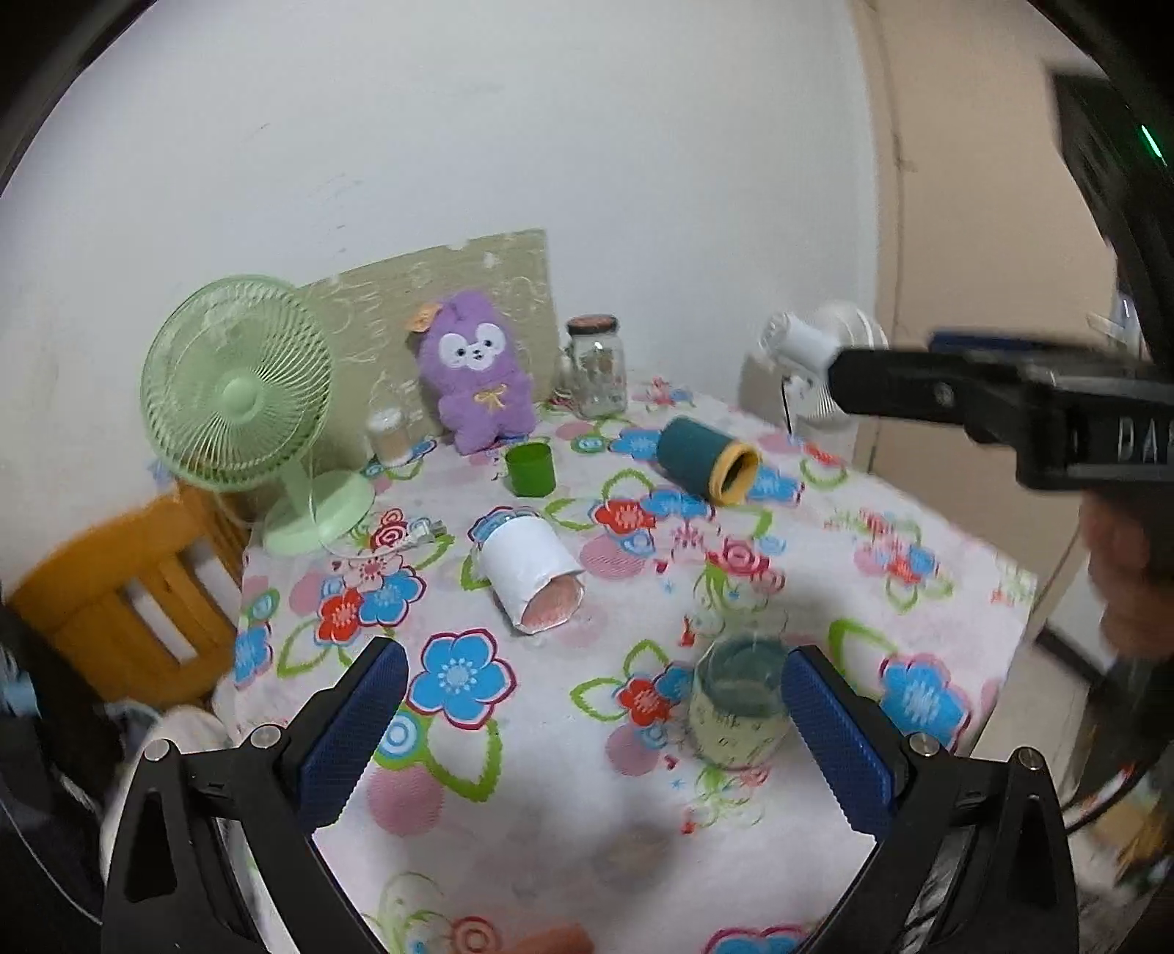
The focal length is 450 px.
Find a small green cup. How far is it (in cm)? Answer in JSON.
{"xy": [529, 467], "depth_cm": 47.7}
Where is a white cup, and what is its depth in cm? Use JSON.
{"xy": [529, 571], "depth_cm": 32.0}
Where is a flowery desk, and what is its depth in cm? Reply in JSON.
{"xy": [513, 821], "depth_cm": 22.4}
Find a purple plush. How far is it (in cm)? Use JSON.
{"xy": [481, 370], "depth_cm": 56.3}
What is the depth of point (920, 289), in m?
0.898
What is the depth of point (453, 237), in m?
0.533
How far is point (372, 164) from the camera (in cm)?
41.3
